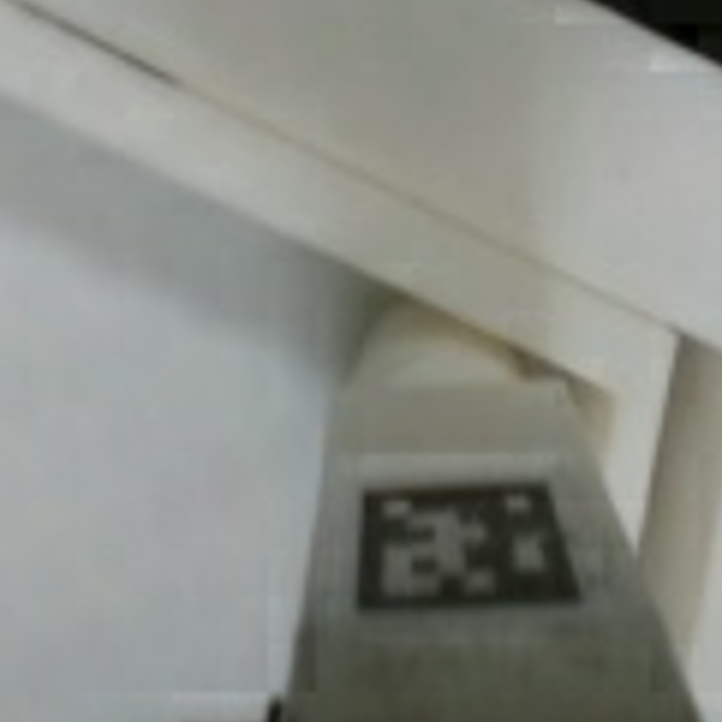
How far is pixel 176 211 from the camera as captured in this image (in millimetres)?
149

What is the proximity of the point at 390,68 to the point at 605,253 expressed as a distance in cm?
3.2

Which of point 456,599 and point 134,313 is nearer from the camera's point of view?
point 456,599

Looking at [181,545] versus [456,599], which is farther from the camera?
[181,545]

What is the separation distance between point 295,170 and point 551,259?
0.04 meters

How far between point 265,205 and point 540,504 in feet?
0.16

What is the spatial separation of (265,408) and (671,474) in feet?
0.21

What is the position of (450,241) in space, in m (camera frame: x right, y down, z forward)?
(0.012, -0.009, 0.124)

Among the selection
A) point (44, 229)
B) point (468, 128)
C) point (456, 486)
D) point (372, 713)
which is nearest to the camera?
point (372, 713)

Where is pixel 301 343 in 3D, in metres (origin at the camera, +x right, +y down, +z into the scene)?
(-0.010, -0.002, 0.152)

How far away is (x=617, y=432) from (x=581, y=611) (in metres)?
0.06

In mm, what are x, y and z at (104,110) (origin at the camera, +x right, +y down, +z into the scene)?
(-32, -18, 122)

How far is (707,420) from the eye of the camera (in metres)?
0.13

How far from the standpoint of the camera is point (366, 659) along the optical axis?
0.07m

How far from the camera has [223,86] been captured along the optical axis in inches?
4.77

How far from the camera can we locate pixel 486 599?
7.6cm

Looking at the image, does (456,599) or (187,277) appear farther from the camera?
(187,277)

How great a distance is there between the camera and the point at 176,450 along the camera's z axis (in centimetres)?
15.5

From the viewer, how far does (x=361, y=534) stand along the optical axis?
86mm

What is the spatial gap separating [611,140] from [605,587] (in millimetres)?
54

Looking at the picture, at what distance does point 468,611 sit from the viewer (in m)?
0.07

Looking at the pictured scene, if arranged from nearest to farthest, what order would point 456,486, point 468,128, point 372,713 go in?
point 372,713 < point 456,486 < point 468,128

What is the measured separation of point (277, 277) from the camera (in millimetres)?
151
